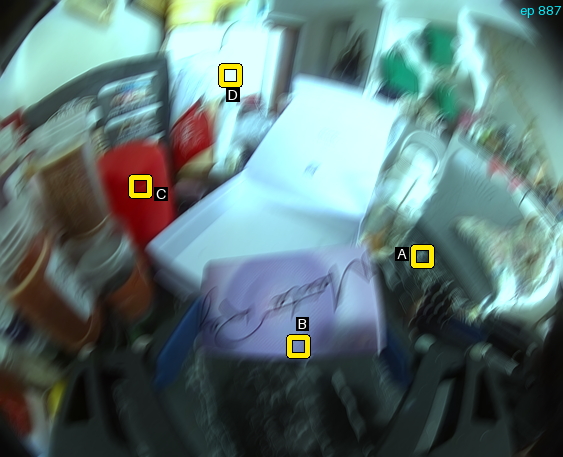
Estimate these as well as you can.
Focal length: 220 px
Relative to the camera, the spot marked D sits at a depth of 17.0 in.
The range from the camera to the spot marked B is 3.2 in.
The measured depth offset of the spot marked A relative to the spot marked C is 7.2 in.
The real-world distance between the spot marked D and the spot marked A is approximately 24.4 in.
